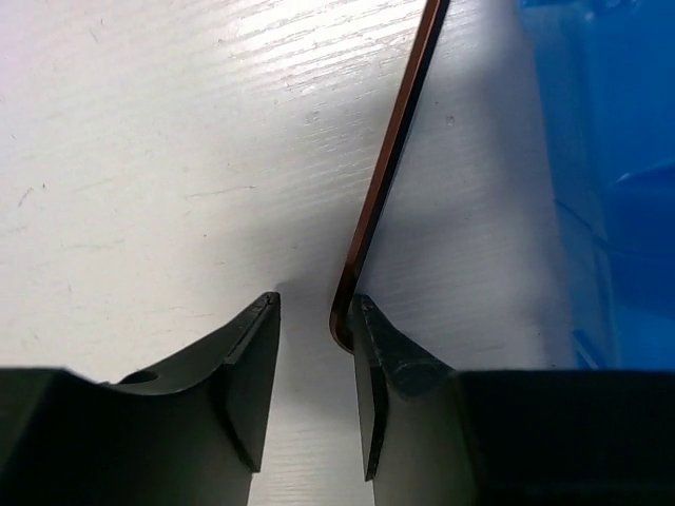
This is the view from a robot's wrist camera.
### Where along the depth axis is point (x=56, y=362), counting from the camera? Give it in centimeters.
18.5 centimeters

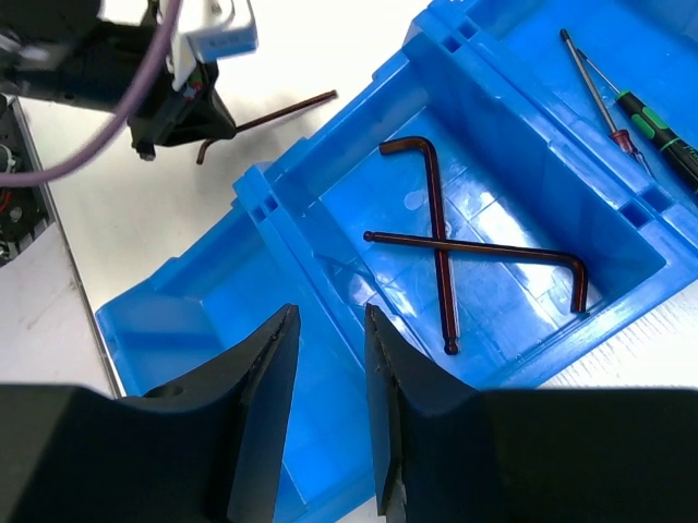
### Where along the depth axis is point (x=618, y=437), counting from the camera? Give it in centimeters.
3.2 centimeters

